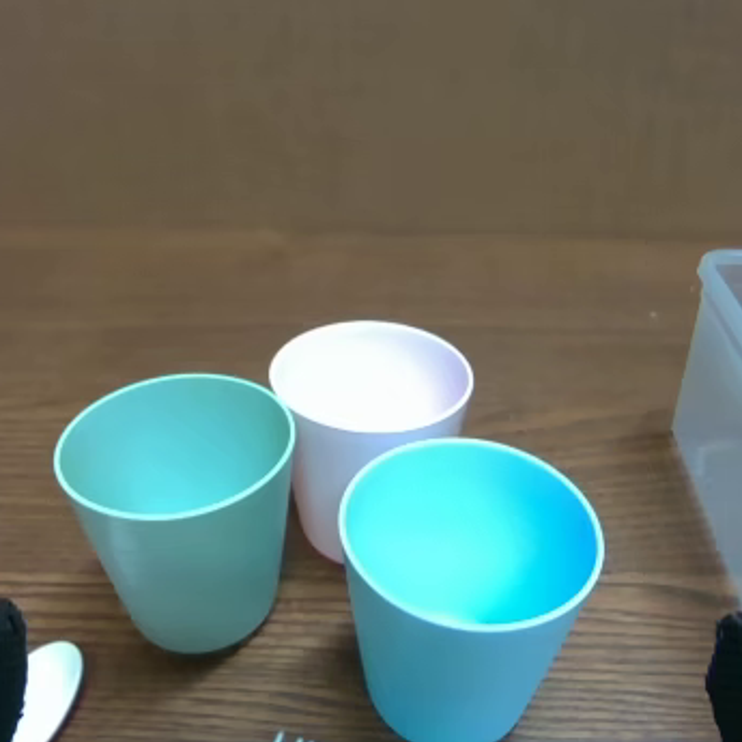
For alignment with the white spoon located at (54, 659), the direction of travel is left.
The straight-line distance between the gripper tips and the teal cup located at (173, 452) is 7.7 inches.
Only counting the approach direction, the white spoon located at (54, 659) is forward of the fingertip plane by 4.4 inches.
The TCP, moving up or down in the tool frame to center on the white spoon located at (54, 659), needs to go 4.9 inches down.
